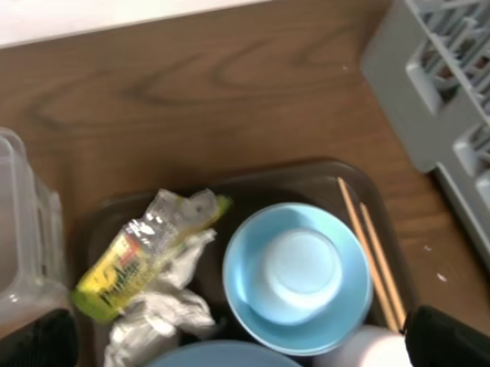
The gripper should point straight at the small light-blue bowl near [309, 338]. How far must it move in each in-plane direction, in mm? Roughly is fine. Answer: I'd say 54 mm right and 143 mm down.
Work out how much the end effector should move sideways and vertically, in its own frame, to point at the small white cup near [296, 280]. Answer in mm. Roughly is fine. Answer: To center the small white cup near [296, 280] on the tool axis, the gripper moves 40 mm right and 85 mm down.
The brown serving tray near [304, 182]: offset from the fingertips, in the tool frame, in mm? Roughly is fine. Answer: Move the gripper 67 mm right, 75 mm down and 269 mm forward.
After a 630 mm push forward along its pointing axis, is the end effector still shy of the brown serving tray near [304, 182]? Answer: No.
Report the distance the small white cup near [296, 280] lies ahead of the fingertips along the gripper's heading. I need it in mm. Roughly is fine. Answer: I'd say 126 mm.
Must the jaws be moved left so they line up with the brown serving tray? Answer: No.
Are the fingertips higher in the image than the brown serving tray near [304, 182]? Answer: No.
